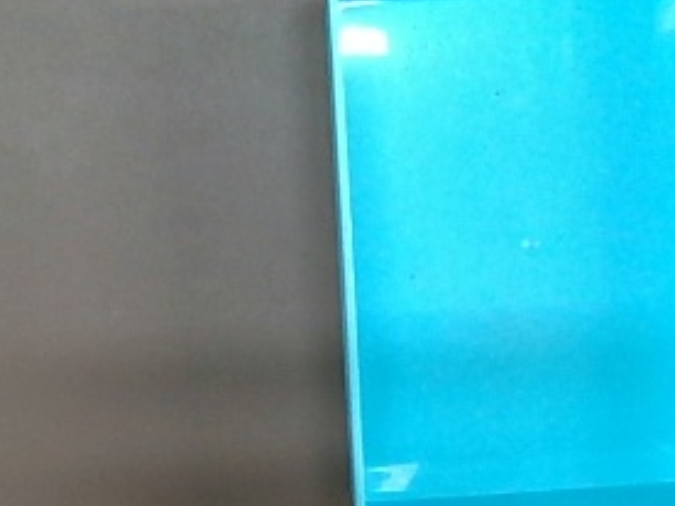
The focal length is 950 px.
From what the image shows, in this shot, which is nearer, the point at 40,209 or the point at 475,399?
the point at 40,209

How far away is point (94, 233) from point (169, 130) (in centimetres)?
7.5

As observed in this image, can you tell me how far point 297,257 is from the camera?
0.563 metres

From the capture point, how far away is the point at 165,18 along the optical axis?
0.547 m

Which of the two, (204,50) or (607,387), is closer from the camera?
(204,50)

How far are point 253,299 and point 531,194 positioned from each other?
0.570 ft

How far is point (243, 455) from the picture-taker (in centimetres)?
56.7

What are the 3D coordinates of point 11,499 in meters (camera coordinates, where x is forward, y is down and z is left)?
(0.553, 0.152, 0.200)

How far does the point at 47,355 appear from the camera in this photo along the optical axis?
0.550m

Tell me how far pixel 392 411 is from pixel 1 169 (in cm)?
27.4

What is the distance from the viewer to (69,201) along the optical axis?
0.547 metres

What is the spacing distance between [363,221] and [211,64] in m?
0.126

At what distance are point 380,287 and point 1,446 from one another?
0.817 feet

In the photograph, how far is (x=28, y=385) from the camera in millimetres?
550

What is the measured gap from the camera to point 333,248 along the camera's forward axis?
56.6cm

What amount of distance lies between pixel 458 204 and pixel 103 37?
0.746ft

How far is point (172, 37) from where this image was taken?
54.8 cm

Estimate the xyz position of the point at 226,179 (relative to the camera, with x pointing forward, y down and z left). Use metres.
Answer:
(0.556, -0.042, 0.066)

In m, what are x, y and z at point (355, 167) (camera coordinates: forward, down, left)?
(0.564, -0.049, -0.009)

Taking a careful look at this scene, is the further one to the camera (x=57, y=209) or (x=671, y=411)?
(x=671, y=411)

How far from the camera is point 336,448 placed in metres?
0.573
